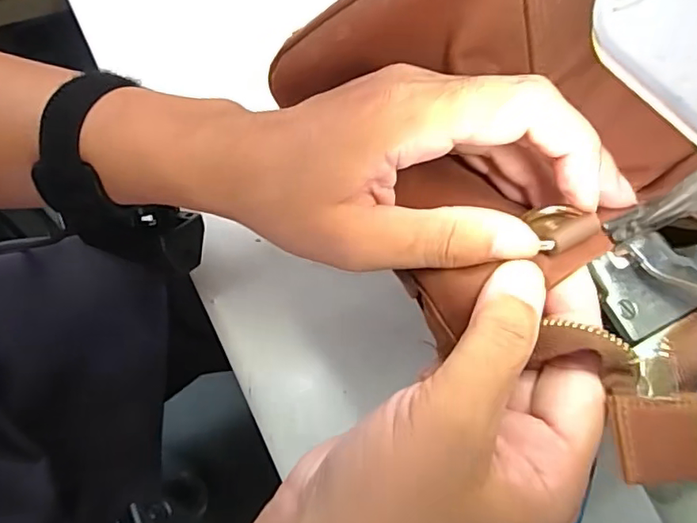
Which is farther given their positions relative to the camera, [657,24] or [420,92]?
[420,92]

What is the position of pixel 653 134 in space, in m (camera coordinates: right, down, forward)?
(0.129, -0.054, 0.235)

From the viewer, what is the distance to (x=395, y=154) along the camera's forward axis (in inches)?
7.43

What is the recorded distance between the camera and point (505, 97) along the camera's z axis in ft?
0.59

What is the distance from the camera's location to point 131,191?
247 mm

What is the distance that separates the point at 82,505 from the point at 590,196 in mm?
426

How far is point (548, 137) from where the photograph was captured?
18.4 cm

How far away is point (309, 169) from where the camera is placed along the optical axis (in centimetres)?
19.8

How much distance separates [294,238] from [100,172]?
10.1 centimetres

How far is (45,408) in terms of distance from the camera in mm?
434

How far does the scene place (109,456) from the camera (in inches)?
17.42

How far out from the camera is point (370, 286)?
34.0cm

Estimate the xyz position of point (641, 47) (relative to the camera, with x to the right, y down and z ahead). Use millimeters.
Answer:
(54, -39, 102)

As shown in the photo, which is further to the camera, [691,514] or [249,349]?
[249,349]

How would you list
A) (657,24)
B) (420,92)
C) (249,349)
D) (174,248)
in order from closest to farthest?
(657,24), (420,92), (174,248), (249,349)

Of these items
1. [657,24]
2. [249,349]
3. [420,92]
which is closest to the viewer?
[657,24]

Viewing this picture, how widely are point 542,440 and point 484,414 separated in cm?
3.1

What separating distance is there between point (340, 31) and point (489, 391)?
0.15 m

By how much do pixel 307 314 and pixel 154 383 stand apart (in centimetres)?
22.1

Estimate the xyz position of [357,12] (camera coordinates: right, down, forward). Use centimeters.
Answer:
(0.4, -10.1, 22.0)

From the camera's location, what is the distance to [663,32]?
0.329ft

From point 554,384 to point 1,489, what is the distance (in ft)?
1.23
